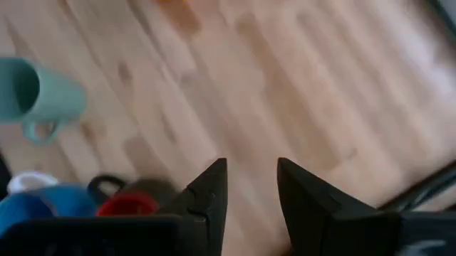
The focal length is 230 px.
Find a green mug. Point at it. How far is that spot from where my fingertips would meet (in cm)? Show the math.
Where the fingertips would meet: at (255, 168), depth ~ 10.9 cm
Green mug: at (43, 99), depth ~ 29.4 cm
Ahead = object depth - fingertip depth = 29.4 - 10.9 = 18.5 cm
Right of the fingertips ~ -25.3 cm
Down from the fingertips ~ -5.6 cm
Distance = sqrt(ahead**2 + right**2 + down**2) = sqrt(18.5**2 + (-25.3)**2 + (-5.6)**2) = 31.8 cm
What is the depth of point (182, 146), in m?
0.379
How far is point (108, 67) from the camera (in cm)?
38.9
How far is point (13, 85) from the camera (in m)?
0.330
